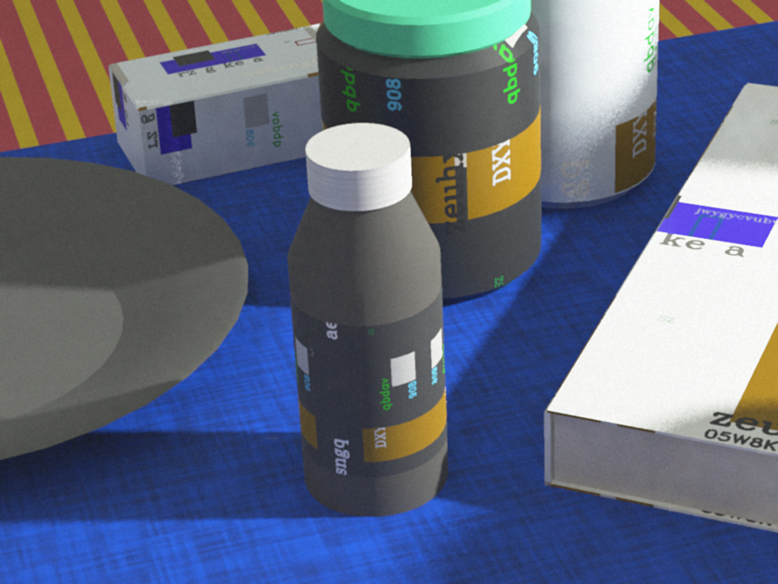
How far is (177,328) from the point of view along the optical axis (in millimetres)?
732

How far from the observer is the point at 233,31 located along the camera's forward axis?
2.764 m

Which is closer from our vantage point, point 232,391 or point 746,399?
point 746,399

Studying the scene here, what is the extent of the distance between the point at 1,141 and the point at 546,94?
1.805 metres

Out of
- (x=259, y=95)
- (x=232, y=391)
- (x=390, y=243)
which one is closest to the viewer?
(x=390, y=243)

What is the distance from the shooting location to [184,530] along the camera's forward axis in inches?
25.77

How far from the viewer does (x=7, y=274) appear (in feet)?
2.581

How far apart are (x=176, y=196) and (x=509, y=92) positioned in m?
0.145

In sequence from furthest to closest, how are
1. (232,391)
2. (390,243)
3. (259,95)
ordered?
(259,95)
(232,391)
(390,243)

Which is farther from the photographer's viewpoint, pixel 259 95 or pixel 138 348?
pixel 259 95

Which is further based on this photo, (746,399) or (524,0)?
(524,0)

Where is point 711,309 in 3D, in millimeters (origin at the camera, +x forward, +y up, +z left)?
(698, -6, -105)

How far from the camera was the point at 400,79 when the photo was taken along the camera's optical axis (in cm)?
71.3

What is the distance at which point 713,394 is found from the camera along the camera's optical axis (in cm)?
65.5

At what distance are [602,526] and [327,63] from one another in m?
0.191

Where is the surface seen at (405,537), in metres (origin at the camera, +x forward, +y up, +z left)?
(0.647, -0.074, -0.005)

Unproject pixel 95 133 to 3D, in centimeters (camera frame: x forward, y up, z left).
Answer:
(252.5, 18.7, 34.6)

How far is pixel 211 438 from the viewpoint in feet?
2.286

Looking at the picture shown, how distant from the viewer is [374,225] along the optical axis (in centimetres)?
61.3

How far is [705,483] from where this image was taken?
0.645 meters

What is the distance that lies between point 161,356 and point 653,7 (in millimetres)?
229

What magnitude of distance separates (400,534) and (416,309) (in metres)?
0.072

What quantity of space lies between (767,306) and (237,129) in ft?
0.808
